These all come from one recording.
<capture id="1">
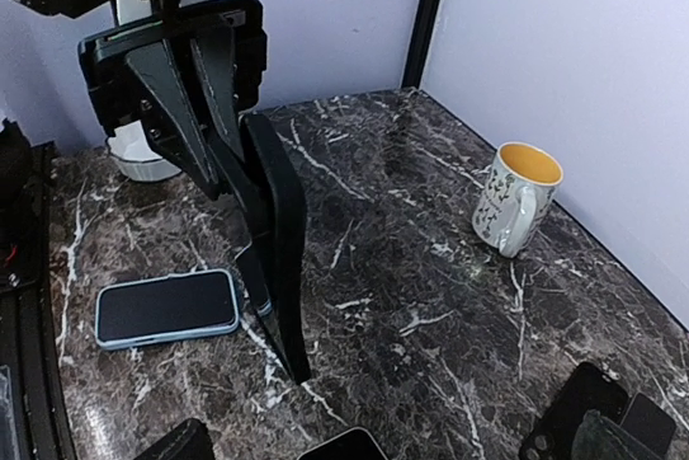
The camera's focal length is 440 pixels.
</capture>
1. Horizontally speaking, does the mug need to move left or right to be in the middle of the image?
left
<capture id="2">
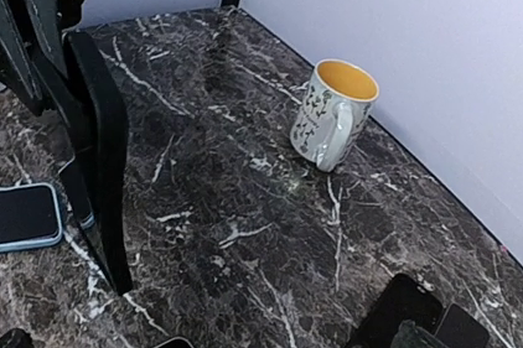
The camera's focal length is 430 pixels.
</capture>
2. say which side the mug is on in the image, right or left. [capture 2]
right
